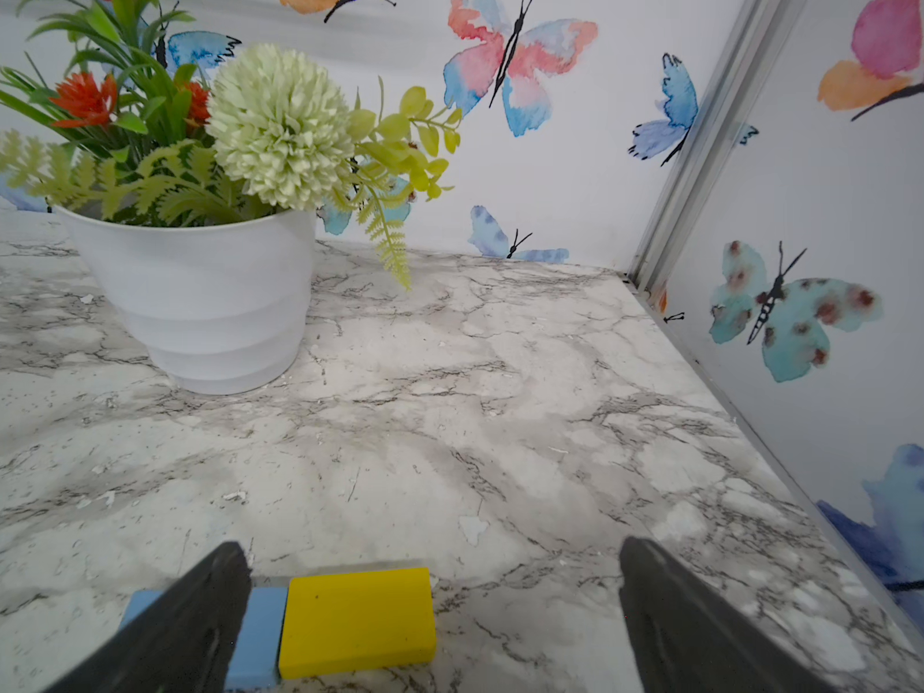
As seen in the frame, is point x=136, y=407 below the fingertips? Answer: No.
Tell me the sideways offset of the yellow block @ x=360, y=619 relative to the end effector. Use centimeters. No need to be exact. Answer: Left 3cm.
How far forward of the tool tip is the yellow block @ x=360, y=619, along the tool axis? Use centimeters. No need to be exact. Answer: Roughly 3cm.
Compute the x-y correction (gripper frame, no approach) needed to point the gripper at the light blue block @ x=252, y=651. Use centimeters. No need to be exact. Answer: Left 7cm, down 7cm.
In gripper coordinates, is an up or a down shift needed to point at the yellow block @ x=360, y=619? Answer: Down.
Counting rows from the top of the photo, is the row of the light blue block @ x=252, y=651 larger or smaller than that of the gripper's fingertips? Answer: Larger.
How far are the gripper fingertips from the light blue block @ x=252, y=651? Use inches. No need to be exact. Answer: Roughly 4in.
